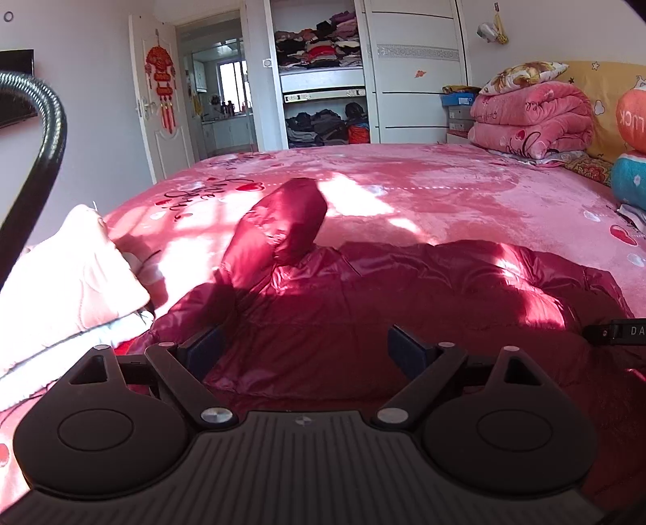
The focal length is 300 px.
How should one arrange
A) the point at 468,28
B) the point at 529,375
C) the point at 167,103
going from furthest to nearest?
1. the point at 167,103
2. the point at 468,28
3. the point at 529,375

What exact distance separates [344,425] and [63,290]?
1.006ft

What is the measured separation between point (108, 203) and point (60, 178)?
46.4 cm

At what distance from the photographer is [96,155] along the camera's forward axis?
1.545 metres

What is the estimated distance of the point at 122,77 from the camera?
5.532 feet

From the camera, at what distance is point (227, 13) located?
206.9cm

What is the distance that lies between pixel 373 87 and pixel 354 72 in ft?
0.638

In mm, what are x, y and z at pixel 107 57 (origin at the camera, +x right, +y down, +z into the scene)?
(-1502, -1434, 1464)

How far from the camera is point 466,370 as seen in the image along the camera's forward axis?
83 mm

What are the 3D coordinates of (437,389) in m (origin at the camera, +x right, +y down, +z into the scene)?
(0.034, 0.037, 0.068)

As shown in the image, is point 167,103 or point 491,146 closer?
point 491,146

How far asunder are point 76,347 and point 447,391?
310mm

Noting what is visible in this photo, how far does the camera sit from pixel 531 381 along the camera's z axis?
0.064 meters

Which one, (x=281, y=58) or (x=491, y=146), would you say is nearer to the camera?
(x=491, y=146)

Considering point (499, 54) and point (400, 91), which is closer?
point (499, 54)

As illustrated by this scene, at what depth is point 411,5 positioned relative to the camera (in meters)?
1.698

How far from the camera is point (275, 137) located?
7.296 feet

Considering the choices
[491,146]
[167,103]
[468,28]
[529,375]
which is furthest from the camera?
[167,103]

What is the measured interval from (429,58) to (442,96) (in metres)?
0.347

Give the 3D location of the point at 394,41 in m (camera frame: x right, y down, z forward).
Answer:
(0.664, -1.659, 1.865)

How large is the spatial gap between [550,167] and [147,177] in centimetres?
263.9

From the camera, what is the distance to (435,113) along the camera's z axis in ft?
6.899

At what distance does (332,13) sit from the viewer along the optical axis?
1.976 metres
